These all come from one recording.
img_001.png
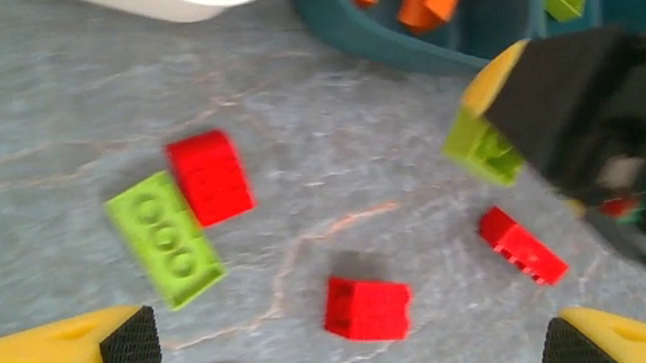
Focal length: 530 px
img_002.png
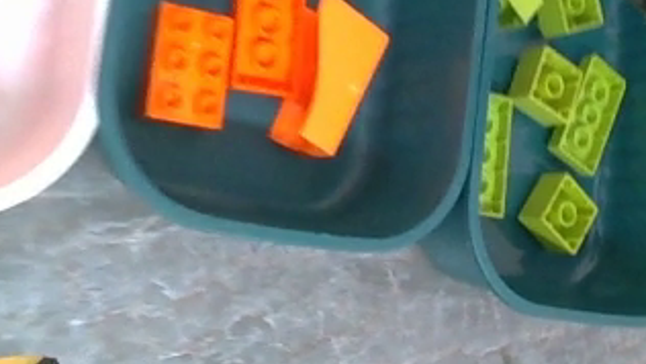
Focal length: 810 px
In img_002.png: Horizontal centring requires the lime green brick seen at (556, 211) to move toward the left.
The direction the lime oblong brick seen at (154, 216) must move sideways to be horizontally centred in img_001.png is right.
